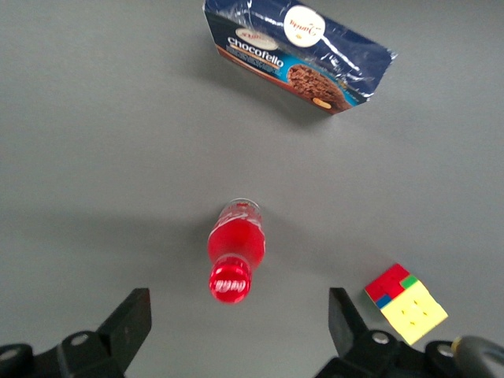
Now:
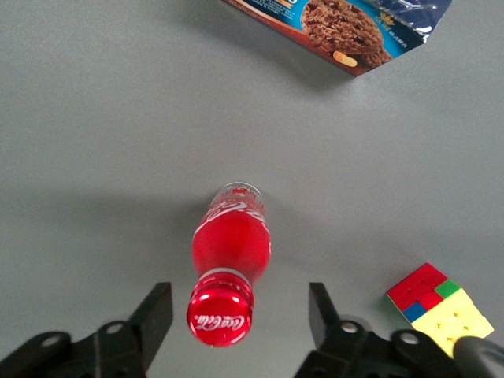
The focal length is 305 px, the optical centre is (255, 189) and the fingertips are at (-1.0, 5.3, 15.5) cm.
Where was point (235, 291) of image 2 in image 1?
[240, 267]
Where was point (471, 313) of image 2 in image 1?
[428, 301]
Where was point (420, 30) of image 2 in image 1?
[364, 94]
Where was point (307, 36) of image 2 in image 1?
[292, 87]
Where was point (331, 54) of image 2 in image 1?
[311, 99]
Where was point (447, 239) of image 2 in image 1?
[412, 243]
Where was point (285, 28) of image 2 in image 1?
[276, 81]
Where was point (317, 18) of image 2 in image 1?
[298, 76]
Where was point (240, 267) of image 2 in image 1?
[242, 255]
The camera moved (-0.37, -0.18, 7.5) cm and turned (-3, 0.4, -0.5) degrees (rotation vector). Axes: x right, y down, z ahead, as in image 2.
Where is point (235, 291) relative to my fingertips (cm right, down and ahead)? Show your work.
Same point in image 1: (240, 267)
Lens distortion: small
With the camera's turn undone = (240, 267) rotated by (3, -0.4, 0.5) degrees = (237, 250)
Shift in y = 250 - 291 = -41 px
Pixels from centre = 250 - 189 = 61 px
Depth = (focal length * move down - pixels from centre * move ahead) / shift = (305 * (-0.18) - 61 * 7.5) / (-41) = (-54.9 - 457.5) / (-41) = -512.4 / (-41) = 12.5 cm
Right of the camera = (x - centre x) * depth / focal length = (235 - 255) * 12.5 / 305 = -0.8 cm
Down from the camera = (y - centre y) * depth / focal length = (291 - 189) * 12.5 / 305 = 4.2 cm
Offset = (right, down, depth) - fingertips = (-0.8, 4.2, 12.5) - (-1.0, 5.3, 15.5) = (0.2, -1.1, -3.0) cm
Is that point where the fingertips would close? maybe
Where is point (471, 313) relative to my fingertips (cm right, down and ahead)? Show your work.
Same point in image 1: (428, 301)
Lens distortion: small
With the camera's turn undone = (428, 301) rotated by (3, -0.4, 0.5) degrees = (421, 284)
Shift in x = 421 - 471 = -50 px
Pixels from centre = 421 - 255 = 166 px
Depth = (focal length * move right - pixels from centre * move ahead) / shift = (305 * (-0.37) - 166 * 7.5) / (-50) = (-112.85 - 1245) / (-50) = -1357.85 / (-50) = 27.2 cm
Right of the camera ~ 19.5 cm
Down from the camera ~ 11.3 cm
Offset = (right, down, depth) - fingertips = (19.5, 11.3, 27.2) - (-1.0, 5.3, 15.5) = (20.5, 6.0, 11.7) cm
Is that point where the fingertips would close? no
